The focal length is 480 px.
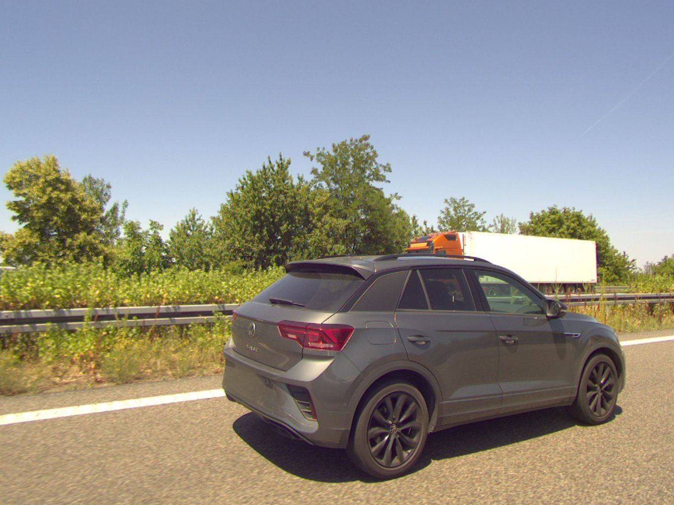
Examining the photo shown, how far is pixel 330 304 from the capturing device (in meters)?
3.21

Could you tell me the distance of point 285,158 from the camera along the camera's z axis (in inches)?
1417

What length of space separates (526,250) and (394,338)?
31182 mm

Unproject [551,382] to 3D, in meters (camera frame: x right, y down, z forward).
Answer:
(2.70, 1.58, 6.30)

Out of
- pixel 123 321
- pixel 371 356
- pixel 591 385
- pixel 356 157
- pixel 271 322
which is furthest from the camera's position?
pixel 356 157

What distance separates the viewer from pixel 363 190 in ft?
126

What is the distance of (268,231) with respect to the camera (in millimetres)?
36979

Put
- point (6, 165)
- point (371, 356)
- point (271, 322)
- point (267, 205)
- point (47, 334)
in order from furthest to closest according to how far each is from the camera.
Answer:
point (267, 205), point (6, 165), point (371, 356), point (271, 322), point (47, 334)

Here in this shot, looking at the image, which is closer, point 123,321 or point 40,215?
point 123,321

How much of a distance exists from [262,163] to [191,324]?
32.5 meters

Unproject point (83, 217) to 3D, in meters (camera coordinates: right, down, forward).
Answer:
(-15.88, -2.10, 29.20)

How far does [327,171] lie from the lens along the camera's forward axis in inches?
1601

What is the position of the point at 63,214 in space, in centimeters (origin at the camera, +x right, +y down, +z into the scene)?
(-1640, -219, 2789)

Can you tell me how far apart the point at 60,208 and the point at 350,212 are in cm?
2444

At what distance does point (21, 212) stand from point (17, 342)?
102 feet

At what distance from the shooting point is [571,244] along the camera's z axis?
3534cm

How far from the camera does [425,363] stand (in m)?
3.57

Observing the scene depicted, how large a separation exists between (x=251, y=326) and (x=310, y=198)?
35.5m

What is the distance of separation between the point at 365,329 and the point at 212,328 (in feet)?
3.64

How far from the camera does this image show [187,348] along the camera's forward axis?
2601 mm

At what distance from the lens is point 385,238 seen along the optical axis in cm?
3999

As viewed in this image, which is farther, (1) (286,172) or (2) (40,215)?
(1) (286,172)

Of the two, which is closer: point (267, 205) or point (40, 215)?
point (40, 215)
